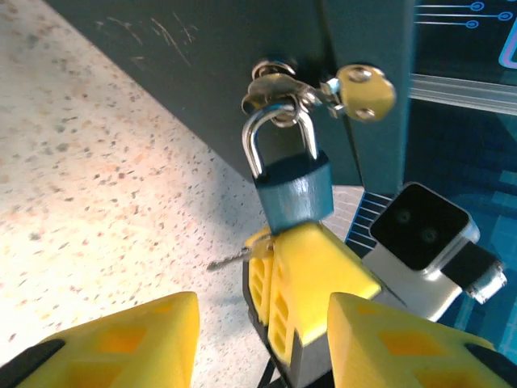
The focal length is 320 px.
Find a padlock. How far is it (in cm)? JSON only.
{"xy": [293, 186], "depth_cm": 9.6}
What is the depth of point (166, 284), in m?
0.193
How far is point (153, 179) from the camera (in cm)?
15.8
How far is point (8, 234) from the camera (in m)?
0.109
